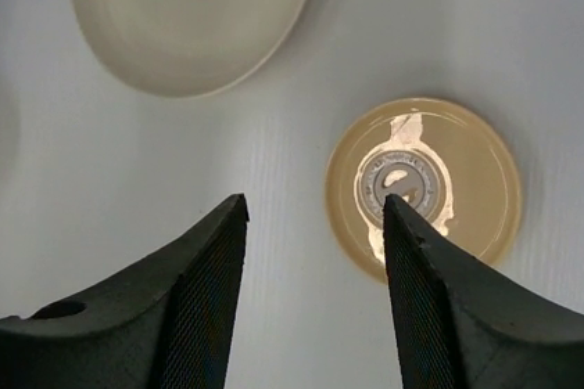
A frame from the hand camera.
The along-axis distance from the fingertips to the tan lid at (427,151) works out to 4in.
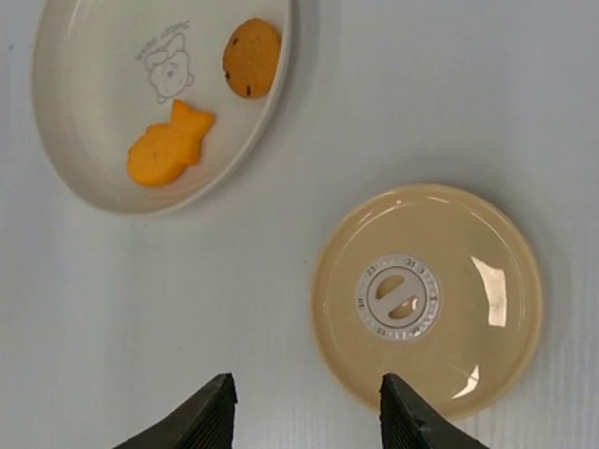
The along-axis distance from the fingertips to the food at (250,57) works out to 9in.
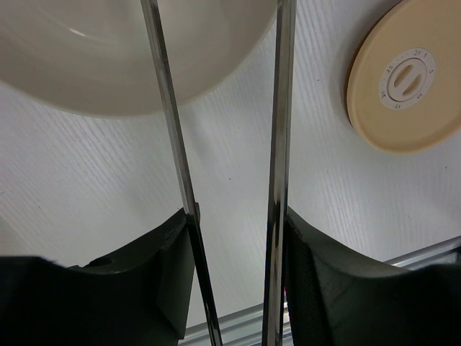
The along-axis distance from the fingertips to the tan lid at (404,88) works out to 4in.
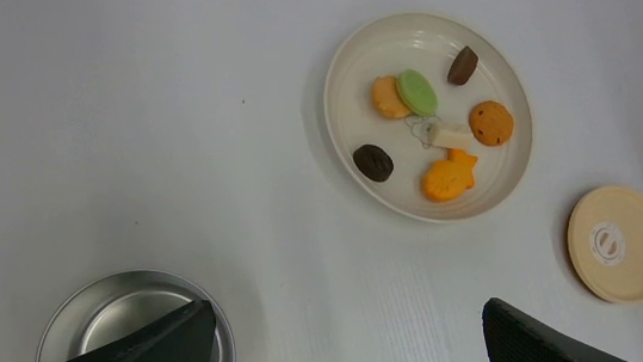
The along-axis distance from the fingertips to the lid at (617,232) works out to 9in.
